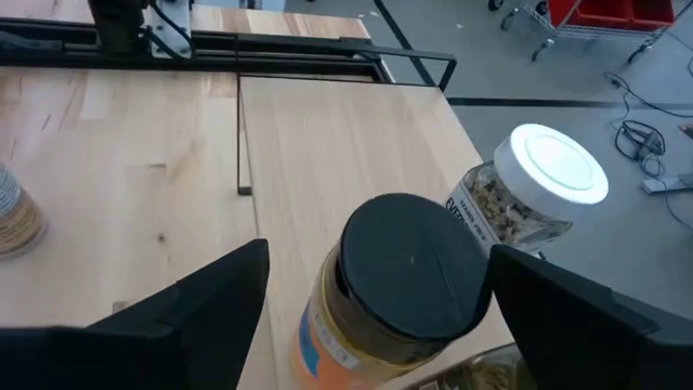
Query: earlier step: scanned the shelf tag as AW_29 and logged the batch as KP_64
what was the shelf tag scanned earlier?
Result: it was AW_29
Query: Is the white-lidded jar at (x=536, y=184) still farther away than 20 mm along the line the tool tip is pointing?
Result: yes
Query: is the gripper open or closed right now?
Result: the gripper is open, with its two fingers spread apart.
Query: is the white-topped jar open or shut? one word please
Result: shut
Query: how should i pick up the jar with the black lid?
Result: grip it firmly around its sides and lift it slowly, without knocking the jars next to it.
